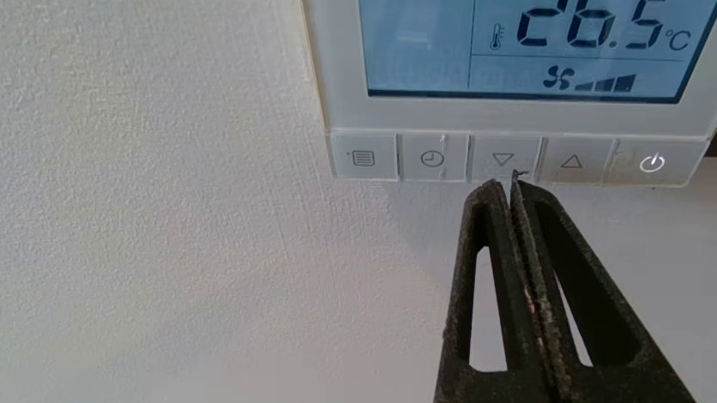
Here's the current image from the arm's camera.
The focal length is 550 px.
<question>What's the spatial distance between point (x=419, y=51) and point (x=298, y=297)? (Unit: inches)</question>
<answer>5.3 inches.</answer>
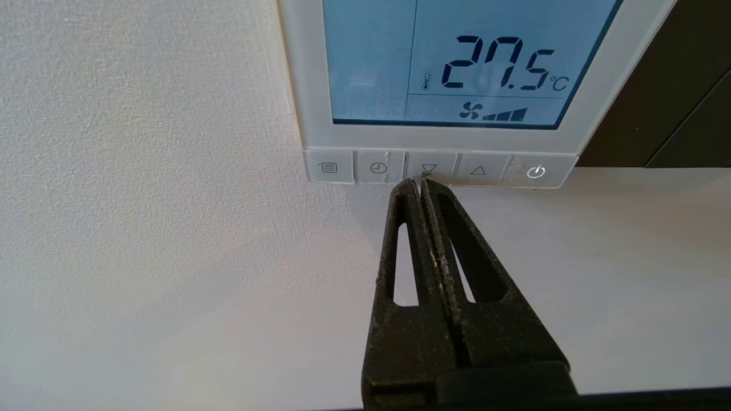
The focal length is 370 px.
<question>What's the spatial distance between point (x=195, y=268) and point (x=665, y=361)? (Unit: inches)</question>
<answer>15.5 inches.</answer>
